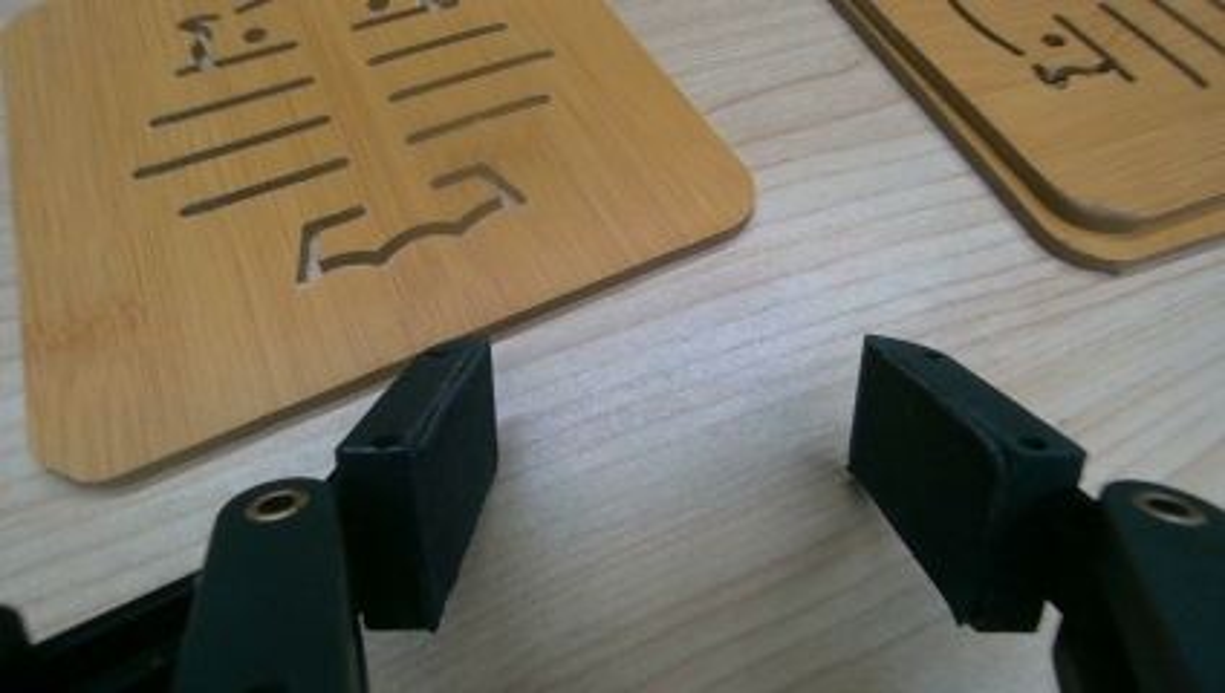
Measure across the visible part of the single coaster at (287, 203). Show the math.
True size ≈ 14.8 cm
Edge pixels: (18, 245), (755, 191)
Apparent size = √((755 - 18)² + (245 - 191)²) = 739 px
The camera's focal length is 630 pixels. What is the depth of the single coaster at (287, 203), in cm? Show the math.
Distance from the camera = focal length · true size / apparent size = 630 · 14.8 / 739 = 12.6 cm
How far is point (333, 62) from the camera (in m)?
0.151
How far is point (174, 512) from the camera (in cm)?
9.9
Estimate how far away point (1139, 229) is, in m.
0.131
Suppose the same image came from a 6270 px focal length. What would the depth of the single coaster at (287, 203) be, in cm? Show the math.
Distance from the camera = focal length · true size / apparent size = 6270 · 14.8 / 739 = 125.6 cm
